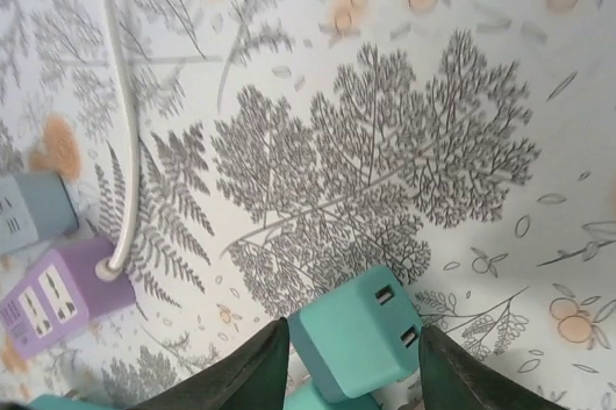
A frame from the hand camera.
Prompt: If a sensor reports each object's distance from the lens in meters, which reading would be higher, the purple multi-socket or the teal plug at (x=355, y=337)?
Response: the purple multi-socket

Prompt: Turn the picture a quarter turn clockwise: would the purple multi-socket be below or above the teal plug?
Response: above

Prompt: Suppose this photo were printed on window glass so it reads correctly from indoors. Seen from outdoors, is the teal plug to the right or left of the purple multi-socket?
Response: left

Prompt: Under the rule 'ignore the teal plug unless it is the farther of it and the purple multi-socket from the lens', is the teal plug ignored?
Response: yes

